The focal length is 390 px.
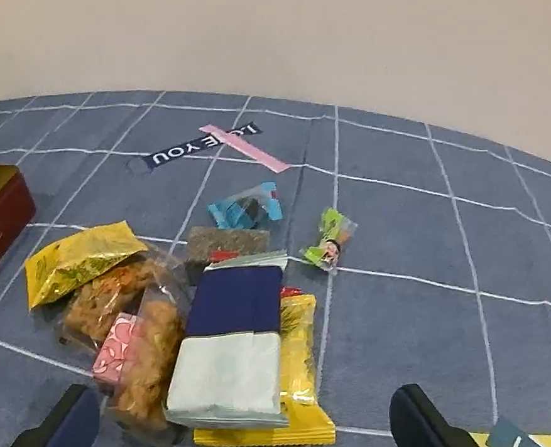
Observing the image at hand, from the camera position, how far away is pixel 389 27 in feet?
1.43

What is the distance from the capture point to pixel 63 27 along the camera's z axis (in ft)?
1.58

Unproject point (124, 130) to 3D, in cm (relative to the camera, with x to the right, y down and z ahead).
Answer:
(-18.2, -12.0, 44.3)

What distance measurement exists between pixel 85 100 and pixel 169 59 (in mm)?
145

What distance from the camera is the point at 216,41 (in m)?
0.48

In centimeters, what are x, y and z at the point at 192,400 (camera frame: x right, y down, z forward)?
(-3.7, 8.0, 15.9)

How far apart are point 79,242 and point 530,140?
0.58 m

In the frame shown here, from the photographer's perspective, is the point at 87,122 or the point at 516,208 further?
the point at 87,122

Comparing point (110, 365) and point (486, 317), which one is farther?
point (486, 317)

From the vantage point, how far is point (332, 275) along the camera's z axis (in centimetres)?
28.5

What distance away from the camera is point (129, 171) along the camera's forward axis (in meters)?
0.38

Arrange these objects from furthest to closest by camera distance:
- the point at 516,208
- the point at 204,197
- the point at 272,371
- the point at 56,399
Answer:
the point at 516,208 > the point at 204,197 > the point at 56,399 > the point at 272,371

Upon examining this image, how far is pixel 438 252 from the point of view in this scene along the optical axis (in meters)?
0.31

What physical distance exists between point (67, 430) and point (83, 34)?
58.9cm

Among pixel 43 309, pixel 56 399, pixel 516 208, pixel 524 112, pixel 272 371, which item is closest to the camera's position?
pixel 272 371

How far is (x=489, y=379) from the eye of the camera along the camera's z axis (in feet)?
0.73

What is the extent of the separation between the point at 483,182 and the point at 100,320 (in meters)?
0.41

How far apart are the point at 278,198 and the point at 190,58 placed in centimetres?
28.5

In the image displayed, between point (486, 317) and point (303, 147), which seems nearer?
point (486, 317)

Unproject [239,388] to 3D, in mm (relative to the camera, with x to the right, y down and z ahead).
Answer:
(-16, 74, 163)

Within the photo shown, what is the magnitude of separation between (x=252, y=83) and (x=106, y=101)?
0.698 ft

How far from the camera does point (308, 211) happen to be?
340 millimetres

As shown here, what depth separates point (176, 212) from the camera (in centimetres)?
33.2
